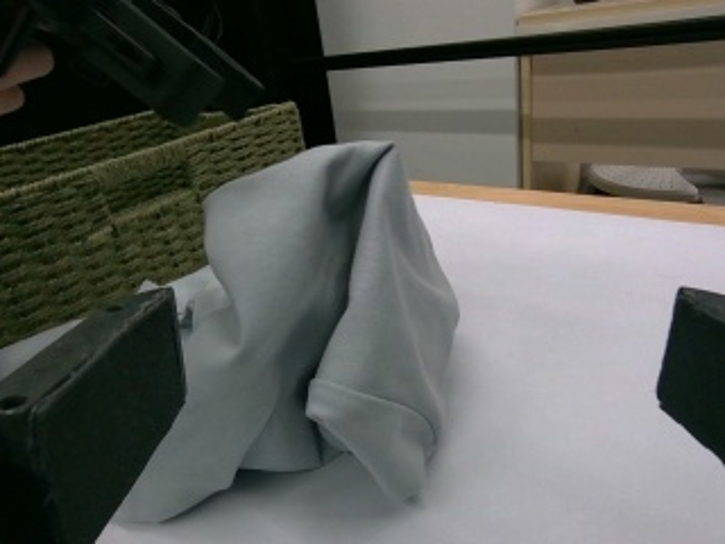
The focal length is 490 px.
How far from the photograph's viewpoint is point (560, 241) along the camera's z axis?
0.41 meters

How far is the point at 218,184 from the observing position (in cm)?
47.7

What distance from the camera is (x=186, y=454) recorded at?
21.9 cm

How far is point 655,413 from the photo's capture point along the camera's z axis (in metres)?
0.24

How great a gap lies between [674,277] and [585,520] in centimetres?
21.4

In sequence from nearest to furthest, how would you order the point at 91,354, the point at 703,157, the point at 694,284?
the point at 91,354 → the point at 694,284 → the point at 703,157

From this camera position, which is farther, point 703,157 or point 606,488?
point 703,157

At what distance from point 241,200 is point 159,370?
5.67 inches

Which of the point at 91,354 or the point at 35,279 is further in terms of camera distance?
the point at 35,279

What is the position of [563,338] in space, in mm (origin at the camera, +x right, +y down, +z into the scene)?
(123, 41, 298)

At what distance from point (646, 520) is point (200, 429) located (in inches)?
7.36

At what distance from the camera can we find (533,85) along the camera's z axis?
144.5 centimetres

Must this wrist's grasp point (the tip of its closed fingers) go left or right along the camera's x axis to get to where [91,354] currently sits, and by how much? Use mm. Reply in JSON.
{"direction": "left", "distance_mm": 50}

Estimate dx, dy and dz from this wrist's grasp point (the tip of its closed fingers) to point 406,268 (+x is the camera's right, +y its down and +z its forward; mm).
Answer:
(9, -8, 121)

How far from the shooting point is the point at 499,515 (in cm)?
20.3

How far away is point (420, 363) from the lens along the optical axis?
0.22 meters

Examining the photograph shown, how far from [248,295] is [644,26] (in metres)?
1.07

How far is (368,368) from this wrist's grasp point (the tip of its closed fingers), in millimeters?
96

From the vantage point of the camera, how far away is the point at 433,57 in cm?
124.1

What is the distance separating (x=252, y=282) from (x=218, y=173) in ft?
0.99

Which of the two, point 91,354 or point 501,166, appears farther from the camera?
point 501,166

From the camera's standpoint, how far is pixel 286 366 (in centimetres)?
22.1

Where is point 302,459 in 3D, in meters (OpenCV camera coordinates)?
(-0.029, 0.090, 0.237)

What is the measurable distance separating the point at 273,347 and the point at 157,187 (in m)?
0.30

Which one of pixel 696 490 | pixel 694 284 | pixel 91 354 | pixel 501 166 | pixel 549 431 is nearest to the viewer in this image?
pixel 91 354

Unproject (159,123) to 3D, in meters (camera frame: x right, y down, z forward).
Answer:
(-0.275, -0.202, 0.674)

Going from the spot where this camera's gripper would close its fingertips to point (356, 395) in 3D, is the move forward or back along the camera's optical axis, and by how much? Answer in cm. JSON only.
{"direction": "forward", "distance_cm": 8.5}
